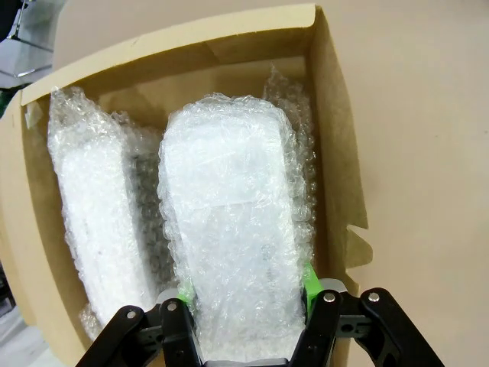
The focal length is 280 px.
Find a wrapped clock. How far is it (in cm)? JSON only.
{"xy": [225, 222], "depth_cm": 10.5}
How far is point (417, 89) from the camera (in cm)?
18.0
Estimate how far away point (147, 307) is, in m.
0.15
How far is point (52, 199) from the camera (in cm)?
15.5
